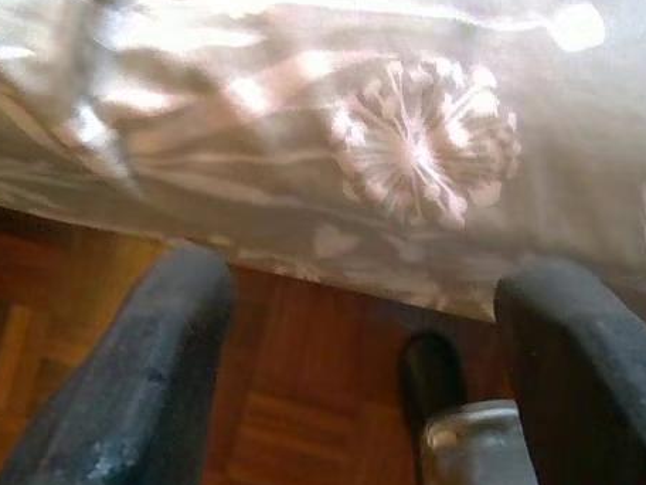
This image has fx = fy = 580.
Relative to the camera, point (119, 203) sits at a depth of 0.313 meters.
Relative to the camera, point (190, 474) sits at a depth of 0.074 meters.
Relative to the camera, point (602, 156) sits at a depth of 0.248 meters.
